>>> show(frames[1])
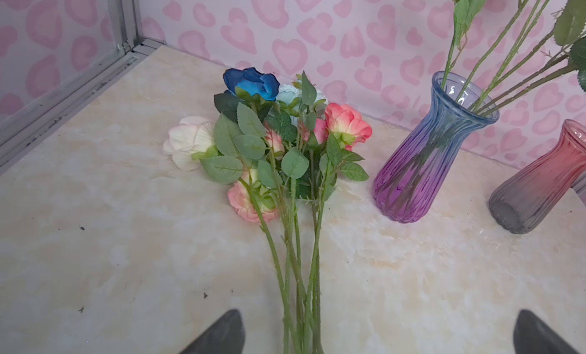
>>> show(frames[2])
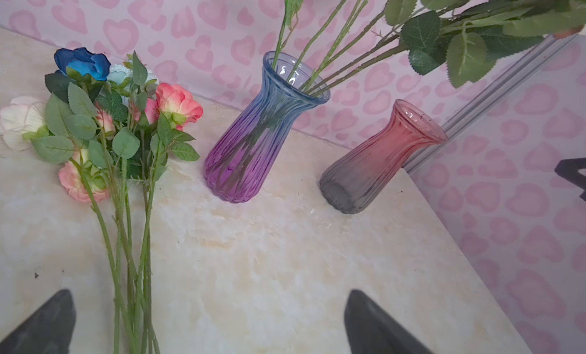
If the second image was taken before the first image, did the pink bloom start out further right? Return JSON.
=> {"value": "no"}
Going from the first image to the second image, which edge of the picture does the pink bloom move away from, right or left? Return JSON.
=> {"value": "right"}
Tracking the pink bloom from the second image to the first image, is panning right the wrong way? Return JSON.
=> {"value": "no"}
